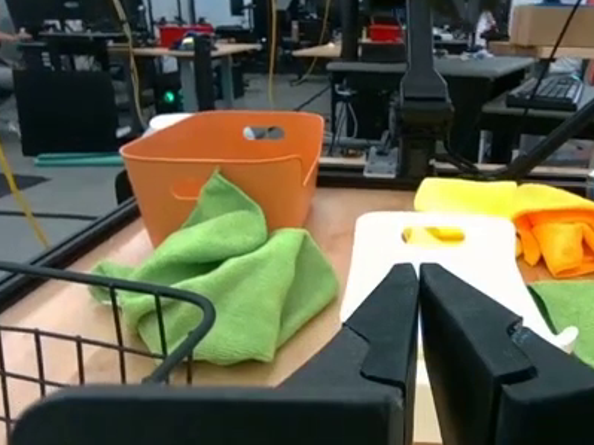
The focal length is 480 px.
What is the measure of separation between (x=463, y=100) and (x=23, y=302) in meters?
1.02

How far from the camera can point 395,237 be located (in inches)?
17.69

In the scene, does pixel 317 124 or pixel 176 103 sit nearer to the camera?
pixel 317 124

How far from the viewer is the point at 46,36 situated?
4669 mm

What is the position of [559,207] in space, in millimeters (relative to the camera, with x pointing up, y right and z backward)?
(15, 275, -472)

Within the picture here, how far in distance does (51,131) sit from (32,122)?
0.581 feet

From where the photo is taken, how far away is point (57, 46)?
4.72m

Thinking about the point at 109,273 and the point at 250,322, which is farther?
the point at 109,273

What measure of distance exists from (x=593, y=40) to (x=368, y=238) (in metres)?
2.48

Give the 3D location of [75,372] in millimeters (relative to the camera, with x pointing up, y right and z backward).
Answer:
(-112, -163, -391)

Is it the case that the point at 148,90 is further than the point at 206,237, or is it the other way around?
the point at 148,90

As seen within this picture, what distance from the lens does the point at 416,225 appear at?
44.4cm

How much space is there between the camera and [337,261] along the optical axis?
1.803ft

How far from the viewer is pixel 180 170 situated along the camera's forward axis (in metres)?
0.50

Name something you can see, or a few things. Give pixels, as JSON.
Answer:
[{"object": "white tray", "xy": [435, 258]}]

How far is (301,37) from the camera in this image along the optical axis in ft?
16.29

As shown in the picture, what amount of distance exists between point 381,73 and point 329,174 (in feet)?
2.09

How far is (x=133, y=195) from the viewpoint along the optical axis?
76.8 cm
